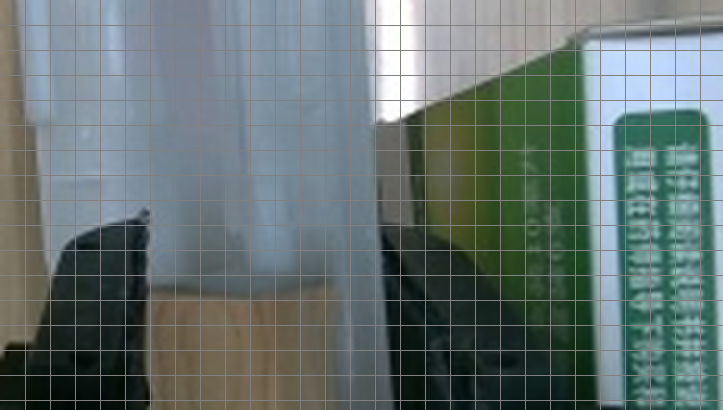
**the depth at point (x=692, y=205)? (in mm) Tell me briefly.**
Somewhere near 90 millimetres.

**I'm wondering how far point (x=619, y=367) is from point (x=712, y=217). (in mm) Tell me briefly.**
Best guess: 17 millimetres.

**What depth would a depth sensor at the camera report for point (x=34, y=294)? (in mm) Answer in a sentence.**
I'd say 168 millimetres.

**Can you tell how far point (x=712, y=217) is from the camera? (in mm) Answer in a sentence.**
It's 91 millimetres away.

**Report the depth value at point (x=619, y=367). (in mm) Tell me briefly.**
Somewhere near 88 millimetres.

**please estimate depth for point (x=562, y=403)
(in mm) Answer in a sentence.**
The depth is 77 millimetres.

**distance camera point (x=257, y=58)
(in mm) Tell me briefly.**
Roughly 85 millimetres.

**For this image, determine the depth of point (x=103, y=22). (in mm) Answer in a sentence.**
That's 101 millimetres.

